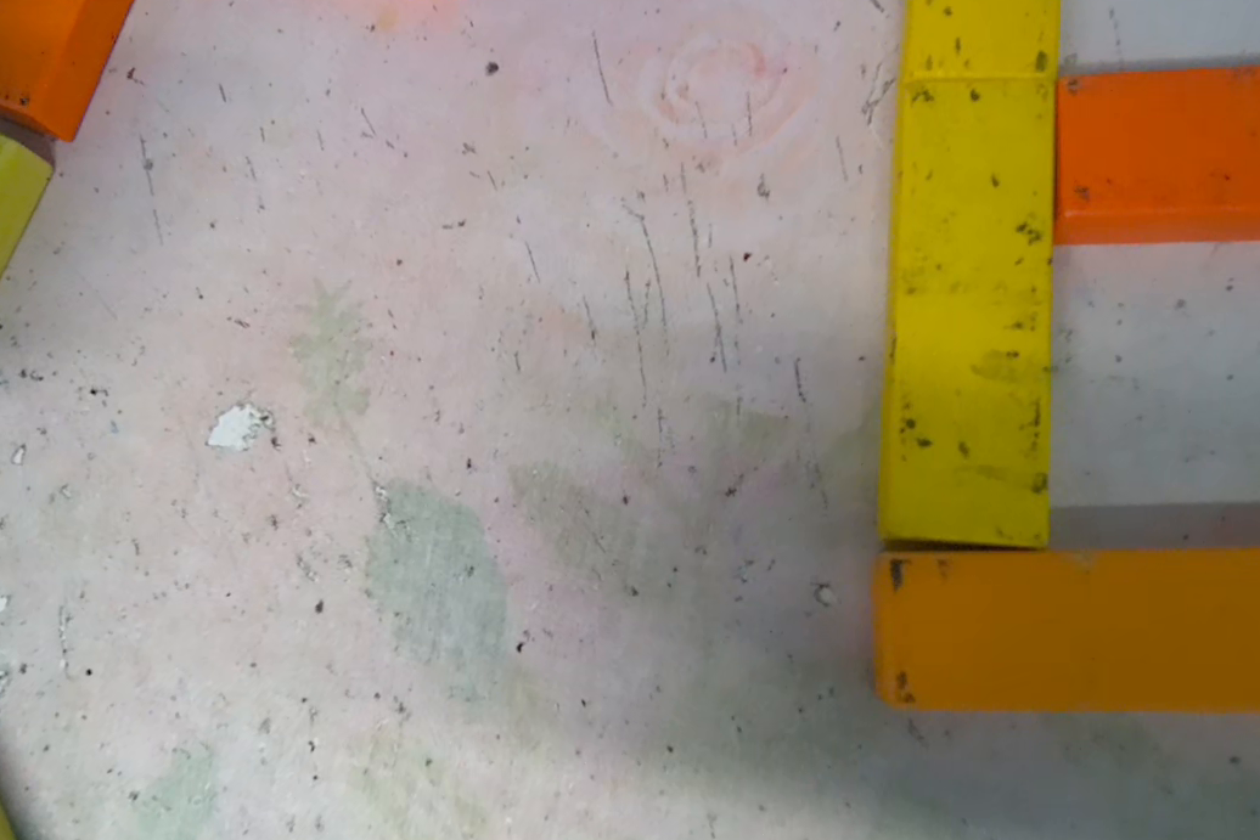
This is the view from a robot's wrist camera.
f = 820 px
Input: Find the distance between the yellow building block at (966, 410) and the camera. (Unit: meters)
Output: 0.163 meters.
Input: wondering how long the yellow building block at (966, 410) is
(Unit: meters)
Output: 0.090 meters.
